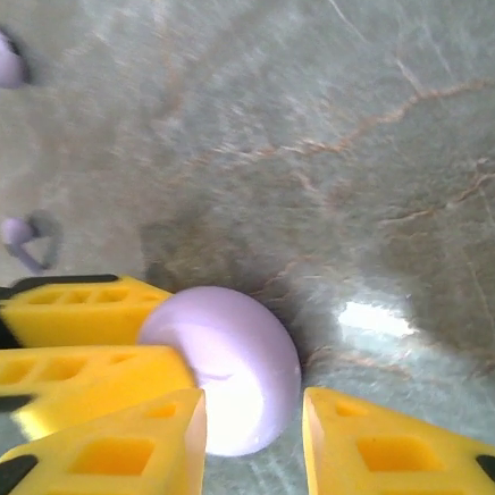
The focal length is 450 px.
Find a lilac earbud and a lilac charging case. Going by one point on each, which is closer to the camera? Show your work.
Lilac earbud: at (2, 70), depth ≈ 17.1 cm
Lilac charging case: at (240, 352), depth ≈ 11.0 cm
Depths: 11.0 < 17.1
Closer to the camera: lilac charging case
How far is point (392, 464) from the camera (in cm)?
7.1
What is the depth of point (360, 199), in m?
0.097
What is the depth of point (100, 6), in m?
0.133
